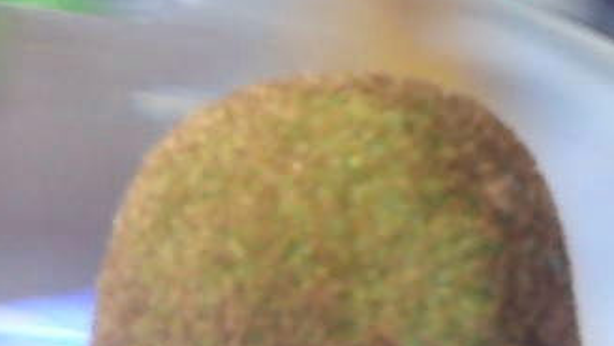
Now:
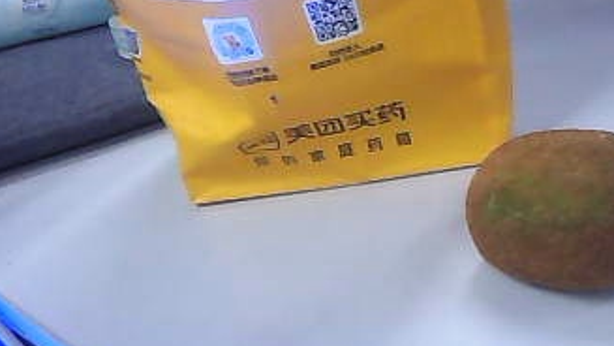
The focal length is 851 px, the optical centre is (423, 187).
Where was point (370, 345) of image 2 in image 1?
out of view
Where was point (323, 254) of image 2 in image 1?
out of view
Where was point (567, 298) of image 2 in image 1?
out of view
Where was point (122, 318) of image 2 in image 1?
out of view
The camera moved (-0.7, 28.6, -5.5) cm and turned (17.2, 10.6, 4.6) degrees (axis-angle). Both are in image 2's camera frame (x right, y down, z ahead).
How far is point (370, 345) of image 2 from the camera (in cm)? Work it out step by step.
In image 1: out of view, so can't triangulate
Depth ~ 30.9 cm
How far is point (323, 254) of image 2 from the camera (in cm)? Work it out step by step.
In image 1: out of view, so can't triangulate
Depth ~ 35.7 cm
